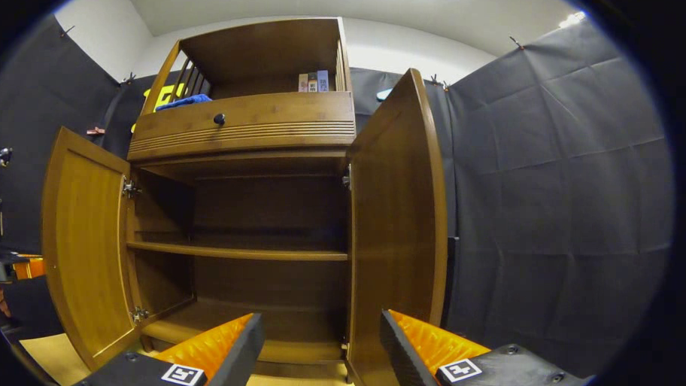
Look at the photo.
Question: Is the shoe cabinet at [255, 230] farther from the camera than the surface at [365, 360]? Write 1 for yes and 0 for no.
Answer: 1

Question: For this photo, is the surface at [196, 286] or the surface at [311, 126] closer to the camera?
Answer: The surface at [311, 126].

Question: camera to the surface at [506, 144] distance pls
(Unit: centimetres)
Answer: About 87.8 cm.

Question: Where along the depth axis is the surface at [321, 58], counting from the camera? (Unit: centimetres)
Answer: About 81.7 cm.

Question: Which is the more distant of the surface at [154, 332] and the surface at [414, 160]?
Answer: The surface at [154, 332].

